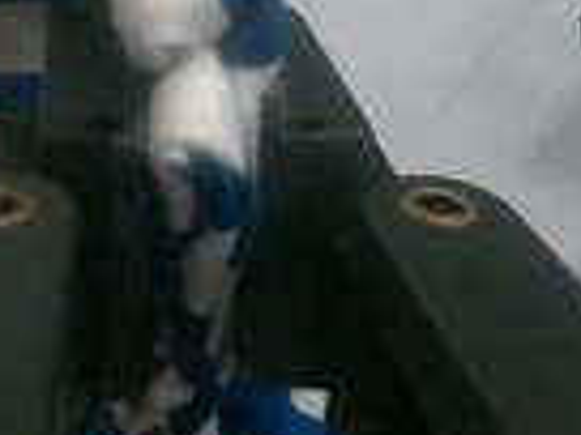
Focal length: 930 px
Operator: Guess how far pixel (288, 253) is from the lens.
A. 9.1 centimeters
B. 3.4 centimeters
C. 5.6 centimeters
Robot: A. 9.1 centimeters
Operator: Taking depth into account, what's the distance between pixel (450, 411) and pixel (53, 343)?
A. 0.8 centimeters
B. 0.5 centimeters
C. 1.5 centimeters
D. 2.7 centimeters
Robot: D. 2.7 centimeters
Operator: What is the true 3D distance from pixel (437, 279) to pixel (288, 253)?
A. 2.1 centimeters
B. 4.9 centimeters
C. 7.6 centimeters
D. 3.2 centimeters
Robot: A. 2.1 centimeters
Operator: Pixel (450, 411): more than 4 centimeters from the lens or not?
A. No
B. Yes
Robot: B. Yes
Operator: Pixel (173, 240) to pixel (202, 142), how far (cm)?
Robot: 1.0 centimeters.
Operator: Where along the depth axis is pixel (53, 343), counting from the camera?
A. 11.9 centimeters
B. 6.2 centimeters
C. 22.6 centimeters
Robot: B. 6.2 centimeters
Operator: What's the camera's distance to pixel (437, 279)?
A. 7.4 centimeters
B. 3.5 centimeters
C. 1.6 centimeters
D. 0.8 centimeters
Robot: A. 7.4 centimeters
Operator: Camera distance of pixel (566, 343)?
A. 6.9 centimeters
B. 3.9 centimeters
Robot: A. 6.9 centimeters
